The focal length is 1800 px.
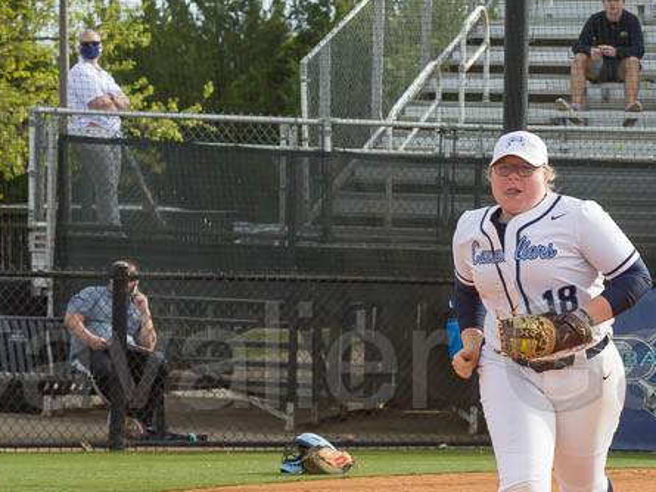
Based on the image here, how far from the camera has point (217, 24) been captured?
56508 millimetres

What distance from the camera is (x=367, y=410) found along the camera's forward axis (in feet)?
55.0

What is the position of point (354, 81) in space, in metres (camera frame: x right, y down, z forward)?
(0.30, -1.79, 19.93)

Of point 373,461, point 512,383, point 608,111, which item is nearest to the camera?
point 512,383

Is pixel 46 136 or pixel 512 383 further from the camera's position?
pixel 46 136

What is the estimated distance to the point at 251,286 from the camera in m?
16.3

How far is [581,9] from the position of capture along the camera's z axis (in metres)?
24.6

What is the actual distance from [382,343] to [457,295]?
916 cm

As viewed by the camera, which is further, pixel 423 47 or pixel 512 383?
pixel 423 47

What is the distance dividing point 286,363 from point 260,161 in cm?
205

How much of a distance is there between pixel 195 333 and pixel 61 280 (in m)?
1.32

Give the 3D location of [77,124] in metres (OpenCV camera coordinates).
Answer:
(-2.61, -1.26, 19.37)

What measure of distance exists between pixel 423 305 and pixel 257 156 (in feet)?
7.03

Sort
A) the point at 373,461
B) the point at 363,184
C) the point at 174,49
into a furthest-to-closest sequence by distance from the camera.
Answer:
the point at 174,49 > the point at 363,184 > the point at 373,461

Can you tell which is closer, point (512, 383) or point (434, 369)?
point (512, 383)

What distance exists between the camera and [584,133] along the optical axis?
19.1 m

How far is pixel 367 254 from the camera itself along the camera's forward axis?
17.1 metres

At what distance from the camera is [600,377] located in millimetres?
7068

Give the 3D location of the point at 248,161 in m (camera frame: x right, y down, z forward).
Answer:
(-0.74, -0.79, 17.20)

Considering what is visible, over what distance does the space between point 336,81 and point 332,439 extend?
212 inches

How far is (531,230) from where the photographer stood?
7.05m

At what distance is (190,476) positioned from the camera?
43.7 feet

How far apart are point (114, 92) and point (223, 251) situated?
12.5ft
